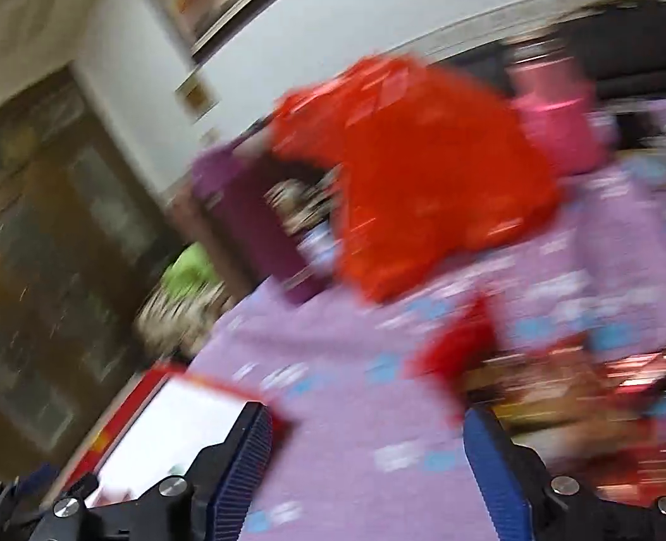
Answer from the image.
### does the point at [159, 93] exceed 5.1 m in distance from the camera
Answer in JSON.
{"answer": false}

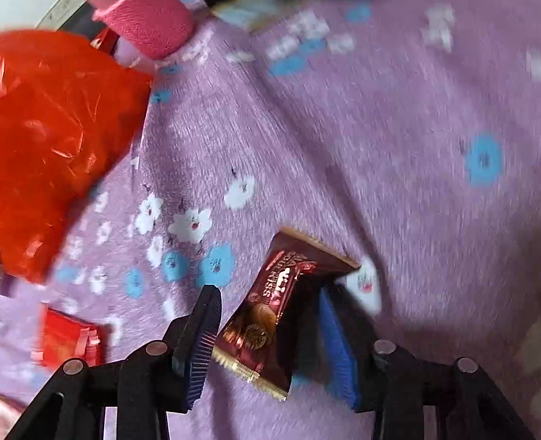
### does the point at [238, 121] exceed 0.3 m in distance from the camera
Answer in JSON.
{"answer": false}

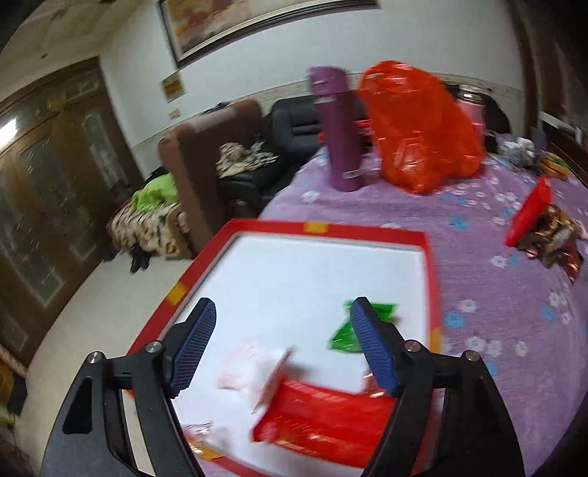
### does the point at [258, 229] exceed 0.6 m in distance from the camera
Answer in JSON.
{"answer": false}

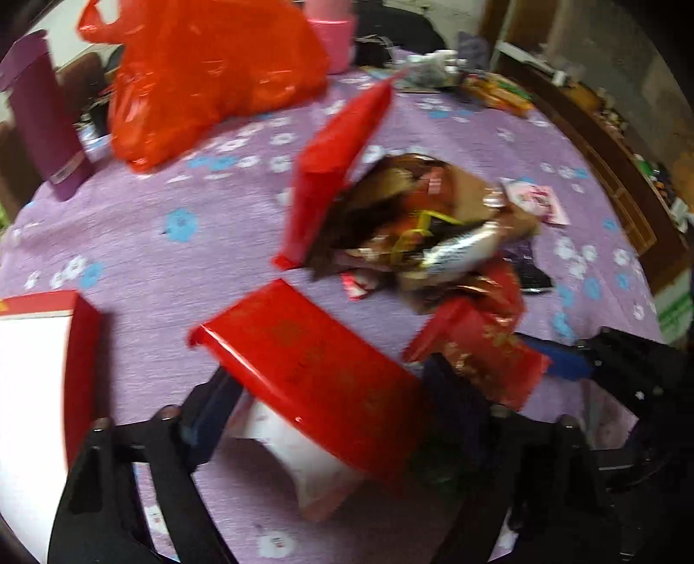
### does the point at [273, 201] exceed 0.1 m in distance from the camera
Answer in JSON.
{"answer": true}

